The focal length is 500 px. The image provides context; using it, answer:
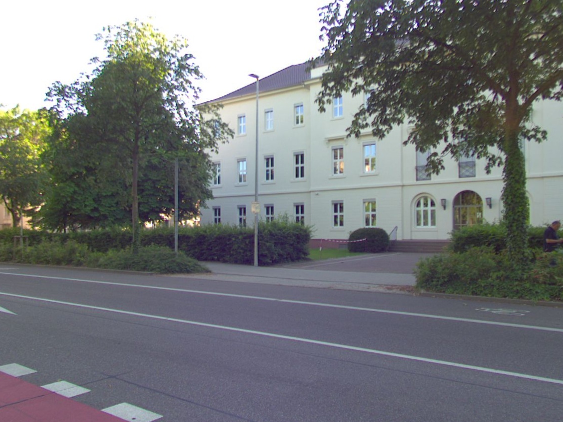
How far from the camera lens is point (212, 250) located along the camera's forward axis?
2396cm

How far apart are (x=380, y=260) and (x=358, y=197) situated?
10.8 metres

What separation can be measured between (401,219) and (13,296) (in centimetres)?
2820

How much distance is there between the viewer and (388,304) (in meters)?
10.5

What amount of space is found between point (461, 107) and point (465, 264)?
374cm

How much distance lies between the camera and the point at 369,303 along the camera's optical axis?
10765mm

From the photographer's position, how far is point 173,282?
51.3 ft

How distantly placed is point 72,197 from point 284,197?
17024mm

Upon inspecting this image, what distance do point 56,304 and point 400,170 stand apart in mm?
28932

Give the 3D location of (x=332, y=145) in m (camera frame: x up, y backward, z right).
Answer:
(4.83, -38.41, 3.86)

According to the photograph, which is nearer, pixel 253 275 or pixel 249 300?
pixel 249 300

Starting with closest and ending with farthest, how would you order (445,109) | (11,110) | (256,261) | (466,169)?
(445,109) → (256,261) → (466,169) → (11,110)

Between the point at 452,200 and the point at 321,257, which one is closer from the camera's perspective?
the point at 321,257

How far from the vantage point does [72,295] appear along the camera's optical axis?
11.3 meters

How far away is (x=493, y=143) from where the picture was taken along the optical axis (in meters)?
15.1

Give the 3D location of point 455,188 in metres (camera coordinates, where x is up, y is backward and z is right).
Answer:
(1.38, -33.11, 11.18)

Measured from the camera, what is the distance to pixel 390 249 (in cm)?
3243

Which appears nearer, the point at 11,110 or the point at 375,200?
the point at 375,200

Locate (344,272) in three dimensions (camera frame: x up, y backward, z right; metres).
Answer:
(-2.46, -20.85, 2.59)

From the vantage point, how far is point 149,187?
32.8m

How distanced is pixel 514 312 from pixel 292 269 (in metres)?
12.7

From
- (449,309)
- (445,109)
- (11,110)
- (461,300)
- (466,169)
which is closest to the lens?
(449,309)

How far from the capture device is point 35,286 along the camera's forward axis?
13547 millimetres
